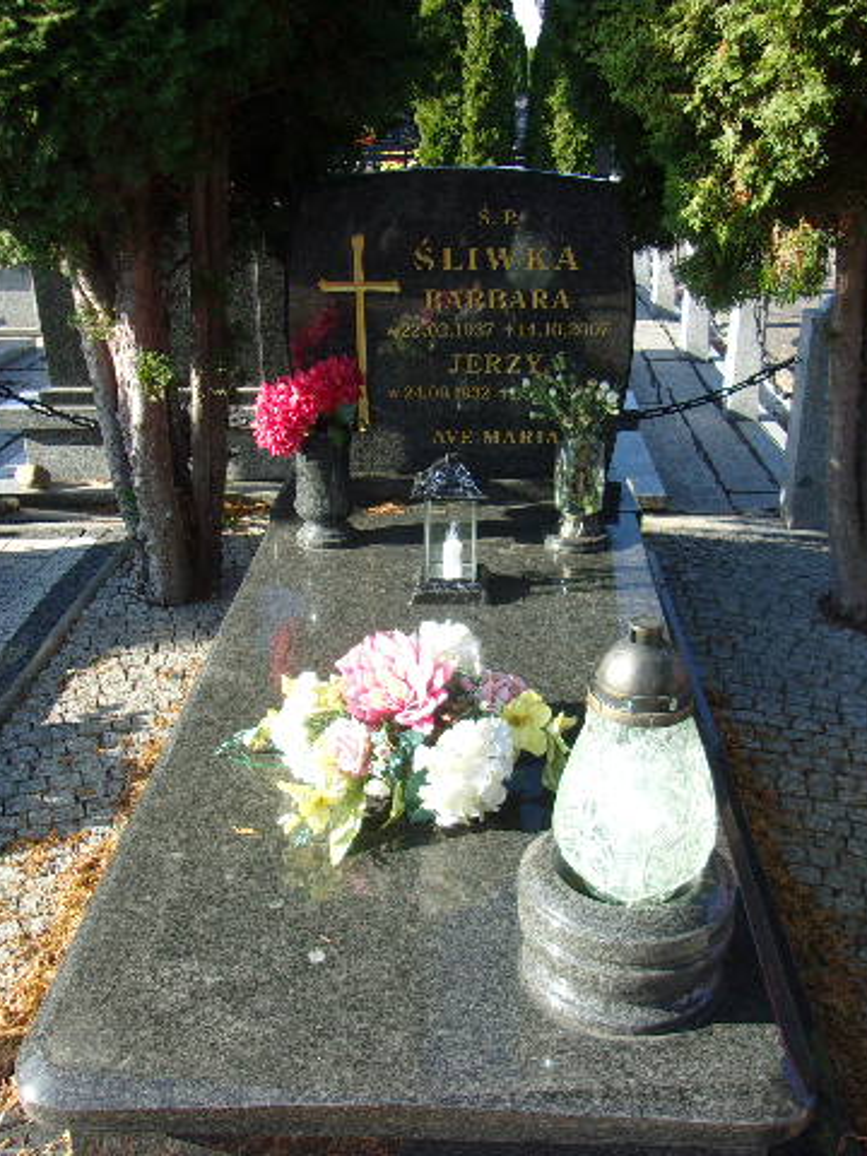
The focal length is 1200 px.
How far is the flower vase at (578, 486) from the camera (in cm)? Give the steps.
Edge pixels: (581, 435), (578, 552)
Physical size ≈ 25.8 cm
Size in pixels = √((581 - 578)² + (552 - 435)²) = 117 px
Distance = focal length × physical size / size in pixels = 1200 × 25.8 / 117 = 264.6 cm
